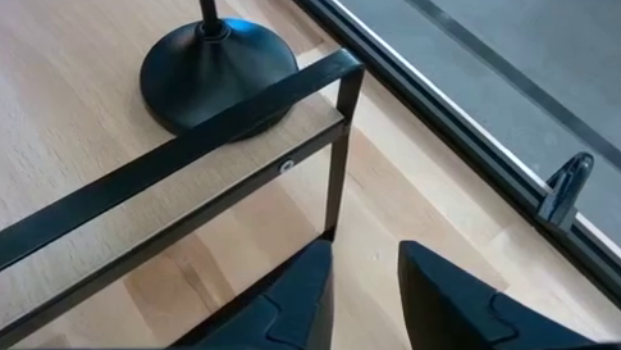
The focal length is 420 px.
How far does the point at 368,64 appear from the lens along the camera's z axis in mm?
400

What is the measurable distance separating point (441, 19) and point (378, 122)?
5.195 ft

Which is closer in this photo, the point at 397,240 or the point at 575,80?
the point at 397,240

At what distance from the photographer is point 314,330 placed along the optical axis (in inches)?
2.53

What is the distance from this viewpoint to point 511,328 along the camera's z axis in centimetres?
6.0

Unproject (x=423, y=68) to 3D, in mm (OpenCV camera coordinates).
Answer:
(433, -406, 1588)

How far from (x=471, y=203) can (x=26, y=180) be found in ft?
0.954

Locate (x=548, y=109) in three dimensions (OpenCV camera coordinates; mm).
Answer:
(890, -244, 1508)

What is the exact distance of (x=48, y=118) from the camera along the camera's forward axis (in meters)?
0.179

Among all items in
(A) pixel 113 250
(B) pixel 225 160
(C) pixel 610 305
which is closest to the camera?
(A) pixel 113 250

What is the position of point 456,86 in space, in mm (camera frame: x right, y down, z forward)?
(550, -331, 1548)

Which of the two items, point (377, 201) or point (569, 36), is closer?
point (377, 201)

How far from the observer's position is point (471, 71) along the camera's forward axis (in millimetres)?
1594

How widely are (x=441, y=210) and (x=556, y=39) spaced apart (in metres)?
1.787

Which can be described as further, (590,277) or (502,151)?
(502,151)

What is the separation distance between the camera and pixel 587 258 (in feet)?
0.951

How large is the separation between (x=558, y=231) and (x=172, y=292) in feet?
0.920

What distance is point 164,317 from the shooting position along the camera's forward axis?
0.278 m

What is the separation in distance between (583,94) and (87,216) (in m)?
1.848

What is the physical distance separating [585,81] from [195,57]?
1848 millimetres

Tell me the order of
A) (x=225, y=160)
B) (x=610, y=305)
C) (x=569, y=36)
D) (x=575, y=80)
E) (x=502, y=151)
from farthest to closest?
(x=569, y=36) → (x=575, y=80) → (x=502, y=151) → (x=610, y=305) → (x=225, y=160)

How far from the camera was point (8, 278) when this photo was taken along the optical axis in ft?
0.472

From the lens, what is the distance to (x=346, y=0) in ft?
5.842
